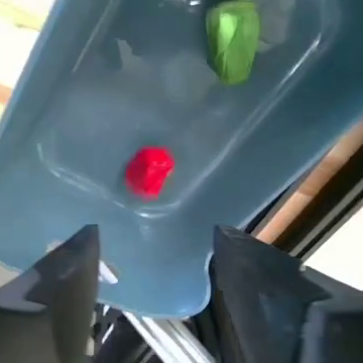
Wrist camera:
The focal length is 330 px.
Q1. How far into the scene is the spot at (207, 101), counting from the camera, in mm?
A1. 204 millimetres.

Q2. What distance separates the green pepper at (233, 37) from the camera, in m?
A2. 0.167 metres.

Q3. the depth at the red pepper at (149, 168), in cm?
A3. 21.1 centimetres.

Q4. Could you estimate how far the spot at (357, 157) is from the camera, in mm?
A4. 247 millimetres.

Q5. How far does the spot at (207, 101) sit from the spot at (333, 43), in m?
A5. 0.073 metres.

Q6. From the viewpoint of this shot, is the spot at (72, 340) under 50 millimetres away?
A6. No.

